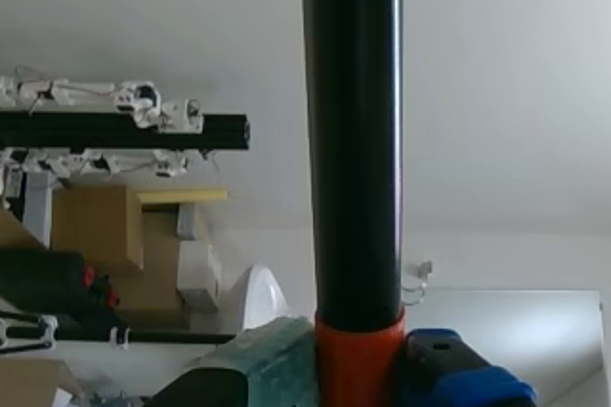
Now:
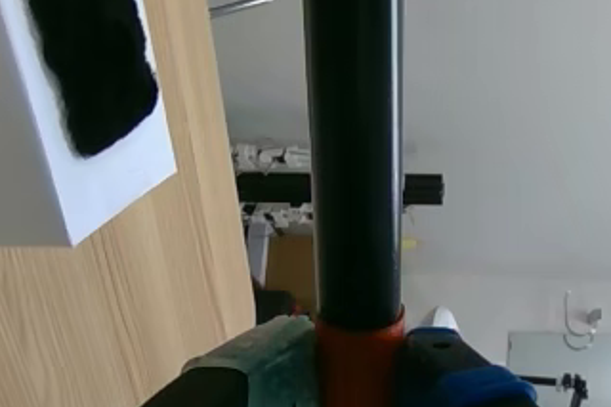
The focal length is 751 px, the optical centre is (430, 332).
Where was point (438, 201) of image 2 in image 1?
[243, 145]
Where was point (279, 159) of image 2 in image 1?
[46, 94]
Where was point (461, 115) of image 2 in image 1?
[266, 47]
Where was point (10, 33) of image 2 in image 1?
out of view
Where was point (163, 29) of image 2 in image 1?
out of view
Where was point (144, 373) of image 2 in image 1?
out of view
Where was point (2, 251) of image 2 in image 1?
out of view
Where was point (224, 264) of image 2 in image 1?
out of view
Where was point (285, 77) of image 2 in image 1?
out of view
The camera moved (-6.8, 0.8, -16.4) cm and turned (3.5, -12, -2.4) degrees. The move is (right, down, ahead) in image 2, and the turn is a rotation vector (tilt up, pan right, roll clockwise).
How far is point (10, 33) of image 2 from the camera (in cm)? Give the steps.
Match in image 1: out of view, so can't triangulate
Depth by eye ≈ 28.3 cm
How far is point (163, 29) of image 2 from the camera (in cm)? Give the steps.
Match in image 1: out of view, so can't triangulate
Depth by eye ≈ 54.8 cm
